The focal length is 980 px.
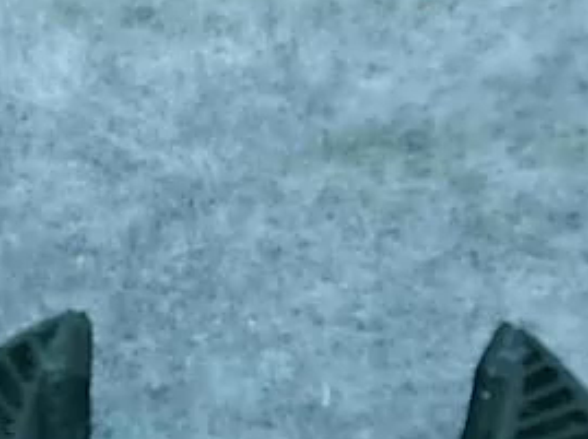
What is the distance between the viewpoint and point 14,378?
10.9cm

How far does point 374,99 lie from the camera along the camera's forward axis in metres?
0.14

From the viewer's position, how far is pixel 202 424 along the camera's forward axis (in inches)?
5.34

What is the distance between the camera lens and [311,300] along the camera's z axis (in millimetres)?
137

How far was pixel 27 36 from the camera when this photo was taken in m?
0.14

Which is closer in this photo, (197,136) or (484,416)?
(484,416)

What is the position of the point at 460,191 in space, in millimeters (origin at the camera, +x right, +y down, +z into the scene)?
(22, -4, 138)

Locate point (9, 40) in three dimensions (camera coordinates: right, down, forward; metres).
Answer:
(-0.042, -0.026, 0.141)

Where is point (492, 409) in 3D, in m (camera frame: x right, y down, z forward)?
(0.022, 0.021, 0.117)

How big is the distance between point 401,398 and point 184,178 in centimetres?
4.2

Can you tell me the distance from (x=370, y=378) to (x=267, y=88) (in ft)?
0.14

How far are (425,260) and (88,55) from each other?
0.06 metres

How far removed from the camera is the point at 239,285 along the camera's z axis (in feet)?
0.45

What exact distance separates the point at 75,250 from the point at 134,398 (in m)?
0.02

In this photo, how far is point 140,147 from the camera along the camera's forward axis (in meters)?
0.14

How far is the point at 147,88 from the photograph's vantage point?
0.14 meters

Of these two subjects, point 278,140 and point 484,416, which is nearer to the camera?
point 484,416

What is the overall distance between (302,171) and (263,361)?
0.03 meters

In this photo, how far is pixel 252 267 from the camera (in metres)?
0.14
